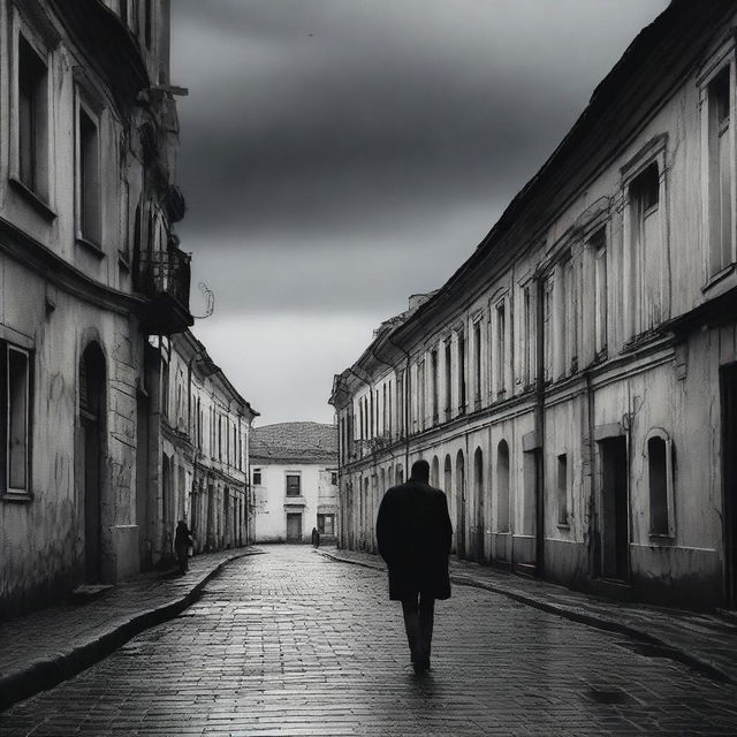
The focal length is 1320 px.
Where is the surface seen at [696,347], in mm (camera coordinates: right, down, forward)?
(3716, -242, 14961)

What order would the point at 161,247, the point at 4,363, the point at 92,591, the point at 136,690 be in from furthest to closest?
the point at 161,247 > the point at 92,591 > the point at 4,363 > the point at 136,690

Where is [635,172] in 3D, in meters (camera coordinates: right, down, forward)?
(3.60, -2.65, 17.83)

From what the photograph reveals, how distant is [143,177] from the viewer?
75.9ft

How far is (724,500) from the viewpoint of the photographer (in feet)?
45.7

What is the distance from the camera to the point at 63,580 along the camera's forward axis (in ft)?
52.7

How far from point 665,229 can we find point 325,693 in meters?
9.41

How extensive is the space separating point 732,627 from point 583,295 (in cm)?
883

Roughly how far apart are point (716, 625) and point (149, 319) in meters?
12.1

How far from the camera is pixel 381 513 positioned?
10312mm

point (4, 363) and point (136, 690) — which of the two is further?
point (4, 363)

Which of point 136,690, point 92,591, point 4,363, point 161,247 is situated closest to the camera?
point 136,690

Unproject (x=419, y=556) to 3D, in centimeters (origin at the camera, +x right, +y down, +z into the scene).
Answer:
(39, 143, 999)

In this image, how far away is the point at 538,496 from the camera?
24.2m

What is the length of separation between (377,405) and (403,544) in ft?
129

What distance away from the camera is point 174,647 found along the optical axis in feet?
38.6

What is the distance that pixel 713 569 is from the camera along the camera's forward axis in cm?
1420

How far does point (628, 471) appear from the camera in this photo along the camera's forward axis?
59.8 ft

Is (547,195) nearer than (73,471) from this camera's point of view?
No

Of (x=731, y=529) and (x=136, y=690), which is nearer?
(x=136, y=690)

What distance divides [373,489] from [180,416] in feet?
41.0

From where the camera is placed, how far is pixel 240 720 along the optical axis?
25.5 feet

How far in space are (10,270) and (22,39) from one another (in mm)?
2752
